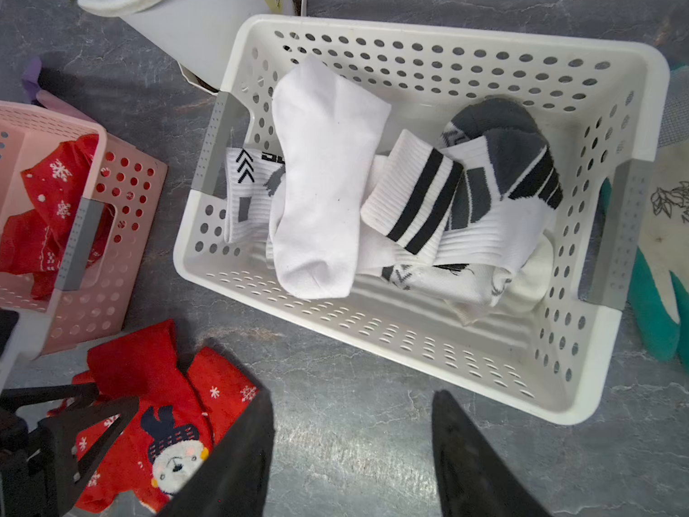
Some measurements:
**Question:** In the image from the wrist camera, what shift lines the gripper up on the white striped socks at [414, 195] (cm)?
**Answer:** Right by 4.4 cm and up by 1.7 cm

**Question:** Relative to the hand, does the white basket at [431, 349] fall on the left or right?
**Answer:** Right

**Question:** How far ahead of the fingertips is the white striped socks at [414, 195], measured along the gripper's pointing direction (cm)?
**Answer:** 14.0 cm

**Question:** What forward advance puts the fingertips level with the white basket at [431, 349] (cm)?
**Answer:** 9.8 cm

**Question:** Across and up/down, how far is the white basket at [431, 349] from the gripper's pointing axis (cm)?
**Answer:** Right by 5.6 cm and down by 7.5 cm

